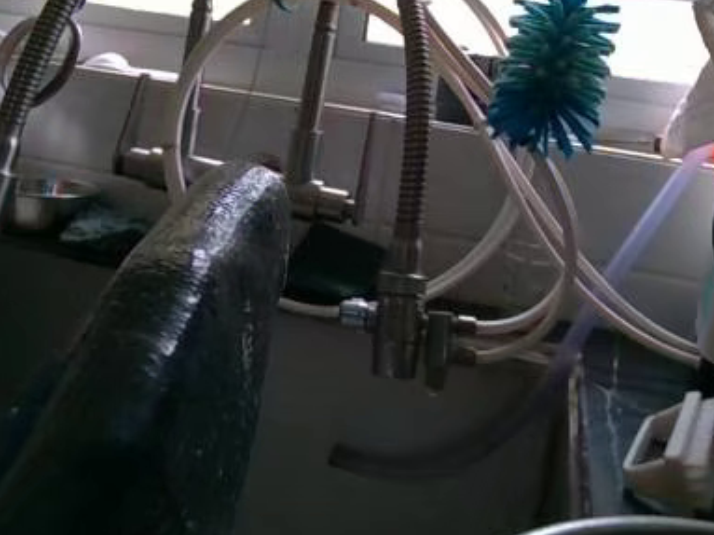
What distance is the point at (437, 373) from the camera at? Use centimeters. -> Roughly 38.6cm.
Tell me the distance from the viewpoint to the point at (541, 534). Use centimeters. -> Roughly 20.9cm.
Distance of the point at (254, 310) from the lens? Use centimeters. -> Roughly 8.0cm.
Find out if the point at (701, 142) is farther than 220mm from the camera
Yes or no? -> Yes.
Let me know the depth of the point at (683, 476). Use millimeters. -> Roughly 294mm.
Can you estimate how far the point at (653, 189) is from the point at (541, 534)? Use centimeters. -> Roughly 33.9cm.
